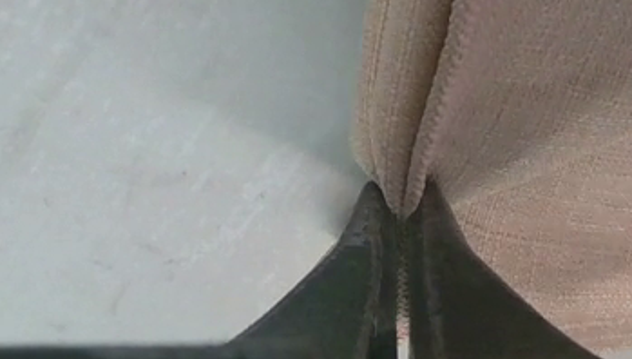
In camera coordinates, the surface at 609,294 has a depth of 17.1 cm.
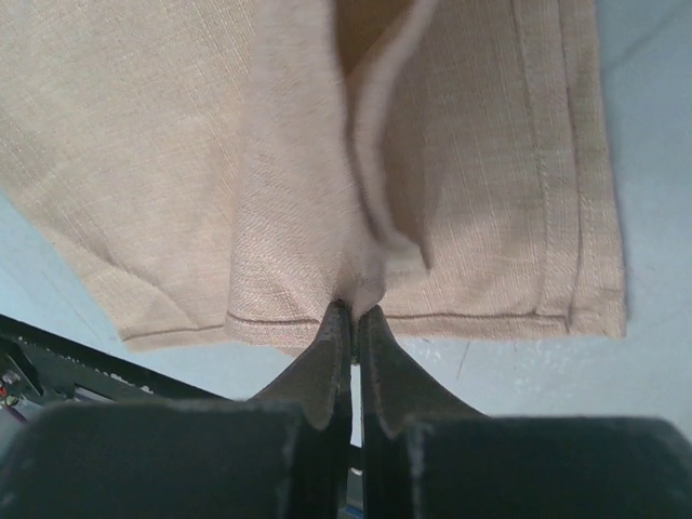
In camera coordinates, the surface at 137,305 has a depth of 26.0 cm.
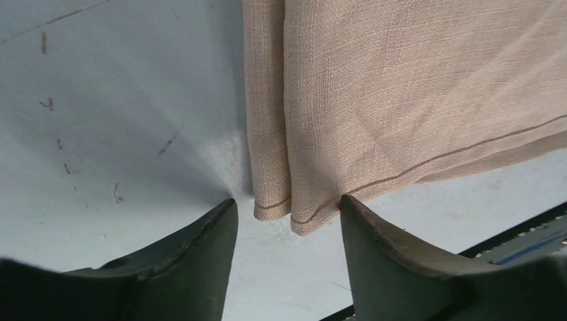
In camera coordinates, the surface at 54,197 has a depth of 11.7 cm.
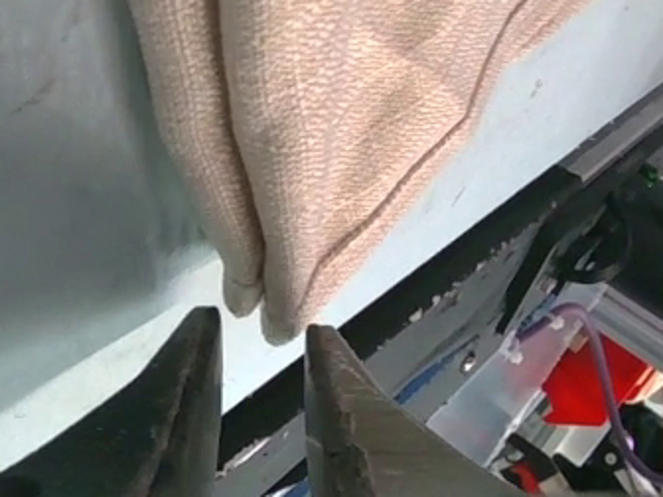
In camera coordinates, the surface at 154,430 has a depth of 9.2 cm.
